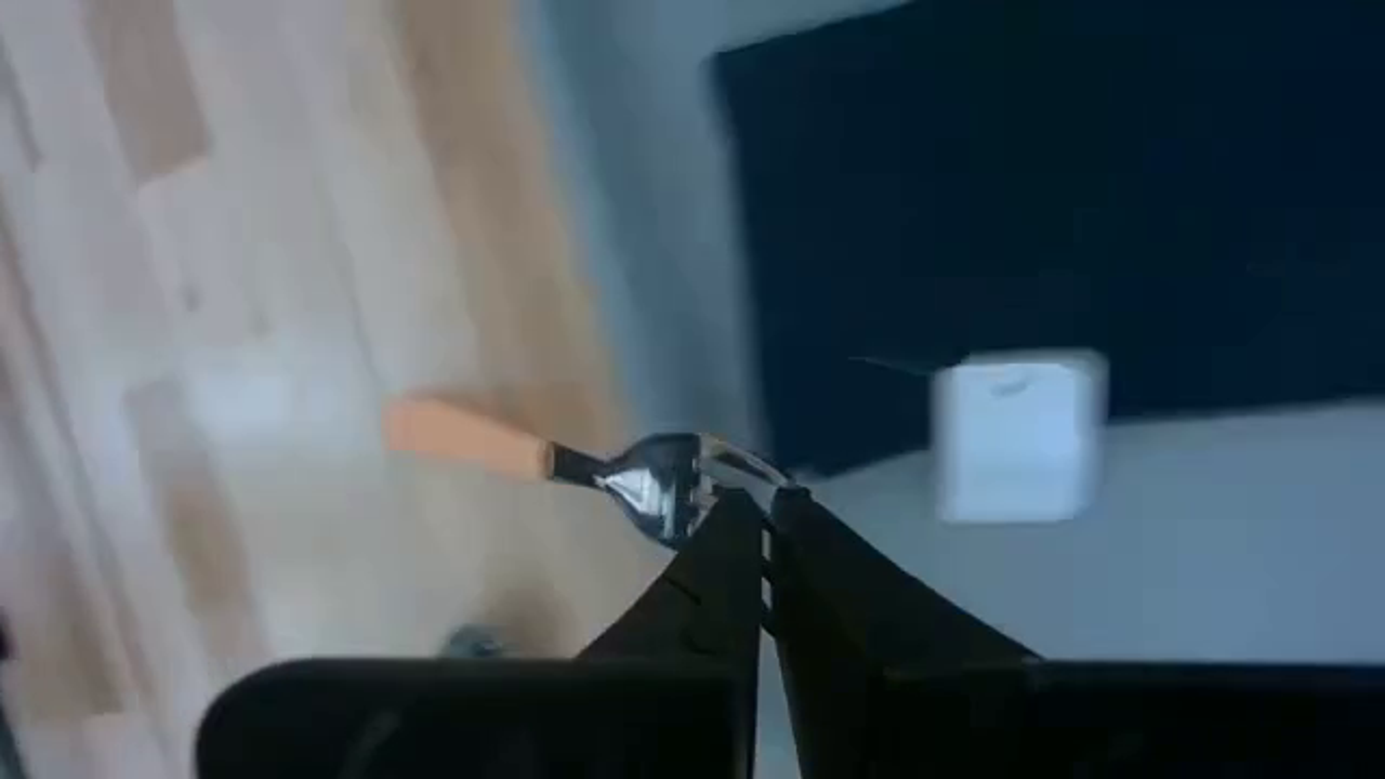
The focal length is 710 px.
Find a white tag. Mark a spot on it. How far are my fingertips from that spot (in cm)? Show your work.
Where the fingertips would meet: pixel (765, 513), depth ≈ 10.9 cm
White tag: pixel (1018, 401), depth ≈ 17.7 cm
Ahead = object depth − fingertip depth = 17.7 − 10.9 = 6.8 cm
Right of the fingertips ≈ 7.1 cm
Down from the fingertips ≈ -1.6 cm
Distance = √(ahead² + right² + down²) = √(6.8² + 7.1² + (-1.6)²) = 10.0 cm
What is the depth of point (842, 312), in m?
0.19
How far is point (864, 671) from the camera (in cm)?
6.1
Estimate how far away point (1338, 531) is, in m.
0.17
